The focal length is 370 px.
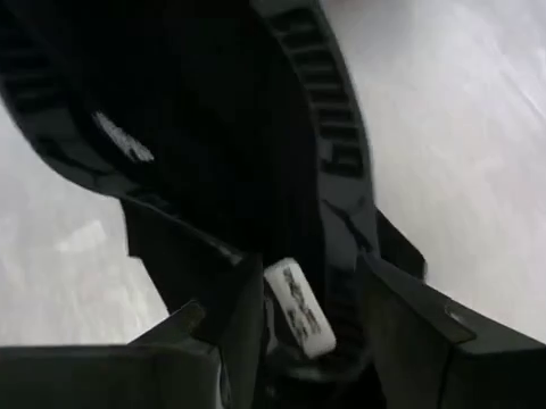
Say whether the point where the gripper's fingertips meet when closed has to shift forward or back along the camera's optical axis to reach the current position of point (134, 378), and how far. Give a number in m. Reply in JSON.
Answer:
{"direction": "back", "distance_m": 0.074}

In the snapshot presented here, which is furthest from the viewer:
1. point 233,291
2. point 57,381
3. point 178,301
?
point 178,301

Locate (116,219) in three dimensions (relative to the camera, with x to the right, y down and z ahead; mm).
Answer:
(-103, 10, 242)

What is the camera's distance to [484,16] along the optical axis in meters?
0.258

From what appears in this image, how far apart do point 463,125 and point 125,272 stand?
23.8 centimetres

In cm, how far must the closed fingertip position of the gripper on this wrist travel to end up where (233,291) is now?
3.6

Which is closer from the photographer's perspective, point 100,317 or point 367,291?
point 367,291

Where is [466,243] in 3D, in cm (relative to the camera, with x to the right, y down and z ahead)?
(11.7, 2.4, 22.0)

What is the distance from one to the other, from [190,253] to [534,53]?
26.4 cm

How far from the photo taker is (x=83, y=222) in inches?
9.60

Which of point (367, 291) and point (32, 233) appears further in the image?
point (32, 233)

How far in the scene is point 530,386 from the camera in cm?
4.1

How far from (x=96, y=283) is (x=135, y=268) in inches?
1.06

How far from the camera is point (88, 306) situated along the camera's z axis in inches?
9.02

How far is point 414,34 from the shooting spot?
10.21 inches

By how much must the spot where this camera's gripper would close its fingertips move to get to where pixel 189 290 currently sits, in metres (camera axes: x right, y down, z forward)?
(-0.061, 0.031, 0.110)

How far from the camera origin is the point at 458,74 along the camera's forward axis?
24.9cm

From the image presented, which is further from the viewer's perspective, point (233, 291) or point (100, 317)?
point (100, 317)

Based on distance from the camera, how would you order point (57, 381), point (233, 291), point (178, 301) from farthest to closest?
point (178, 301) > point (233, 291) > point (57, 381)

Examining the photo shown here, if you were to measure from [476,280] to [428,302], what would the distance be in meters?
0.169

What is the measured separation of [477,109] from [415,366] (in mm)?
224

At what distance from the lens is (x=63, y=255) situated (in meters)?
0.239

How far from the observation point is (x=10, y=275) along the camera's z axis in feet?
0.781

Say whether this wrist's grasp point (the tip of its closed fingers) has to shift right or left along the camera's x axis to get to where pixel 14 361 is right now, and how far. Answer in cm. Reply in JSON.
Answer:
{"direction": "left", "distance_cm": 3.6}

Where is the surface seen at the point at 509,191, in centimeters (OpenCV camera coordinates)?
(14.6, -0.8, 22.6)

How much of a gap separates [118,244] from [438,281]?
200 millimetres

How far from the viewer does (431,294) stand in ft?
0.251
